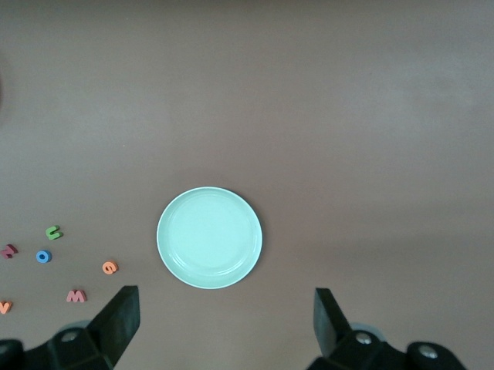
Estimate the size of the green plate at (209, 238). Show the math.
Real size ≈ 19.7 cm
Edges: (157, 238), (262, 238)
Size in pixels = 262 − 157 = 105 px
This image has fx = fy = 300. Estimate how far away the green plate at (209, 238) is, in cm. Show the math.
Distance = focal length × real size ÷ size in pixels = 300 × 19.7 ÷ 105 = 56.3 cm
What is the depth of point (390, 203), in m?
0.568
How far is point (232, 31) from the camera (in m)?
0.537
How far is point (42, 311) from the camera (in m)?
0.612
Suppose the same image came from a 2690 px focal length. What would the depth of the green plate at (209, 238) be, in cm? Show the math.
Distance = focal length × real size ÷ size in pixels = 2690 × 19.7 ÷ 105 = 504.7 cm
